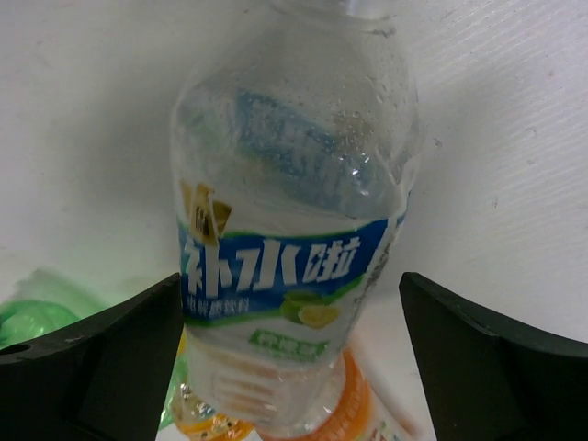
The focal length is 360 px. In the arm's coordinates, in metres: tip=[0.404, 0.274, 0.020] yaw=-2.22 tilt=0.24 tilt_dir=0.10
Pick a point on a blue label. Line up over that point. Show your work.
Blue label: at (235, 280)
Going straight down, the gripper lands at: (293, 279)
Gap right in the picture ≈ -0.009 m
Gap up in the picture ≈ 0.036 m
Picture right, in the arm's axes = (cos(yaw), sin(yaw)) = (cos(-2.22), sin(-2.22)) = (-0.605, -0.797)
Picture up, in the arm's axes = (-sin(yaw), cos(yaw)) = (0.797, -0.605)
Move = gap right · picture right + gap up · picture up = -0.009 · (-0.605, -0.797) + 0.036 · (0.797, -0.605) = (0.034, -0.015) m
Target = tip + move = (0.404, 0.274) + (0.034, -0.015) = (0.438, 0.259) m
Length of the move = √(0.034² + (-0.015)²) = 0.037 m
Lined up before moving (within 0.02 m)? 0.037 ≥ 0.02, so no
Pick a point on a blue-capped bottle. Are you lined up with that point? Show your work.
Blue-capped bottle: at (297, 130)
Going straight down, the gripper lands at: (293, 279)
Gap right in the picture ≈ 0.006 m
Gap up in the picture ≈ 0.076 m
Picture right, in the arm's axes = (cos(yaw), sin(yaw)) = (cos(-2.22), sin(-2.22)) = (-0.605, -0.797)
Picture up, in the arm's axes = (-sin(yaw), cos(yaw)) = (0.797, -0.605)
Move = gap right · picture right + gap up · picture up = 0.006 · (-0.605, -0.797) + 0.076 · (0.797, -0.605) = (0.057, -0.051) m
Target = tip + move = (0.404, 0.274) + (0.057, -0.051) = (0.461, 0.223) m
Length of the move = √(0.057² + (-0.051)²) = 0.076 m
Lined up (within 0.02 m)? 0.076 ≥ 0.02, so no
